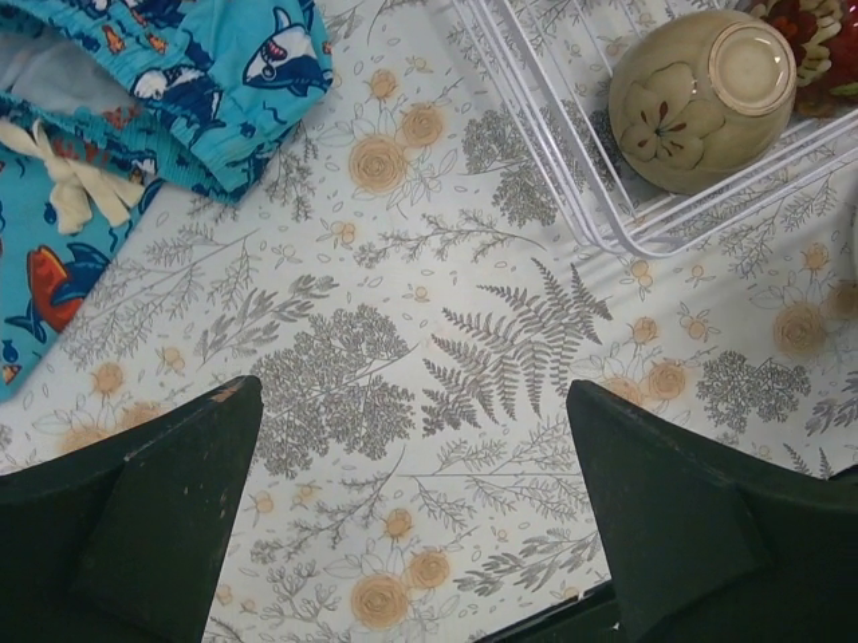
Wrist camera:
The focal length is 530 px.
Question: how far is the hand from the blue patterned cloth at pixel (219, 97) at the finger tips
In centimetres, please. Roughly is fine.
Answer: ~26 cm

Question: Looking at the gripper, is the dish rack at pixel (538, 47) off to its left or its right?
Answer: Right

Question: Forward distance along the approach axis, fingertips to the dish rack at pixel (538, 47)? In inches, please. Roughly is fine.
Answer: ~12 in

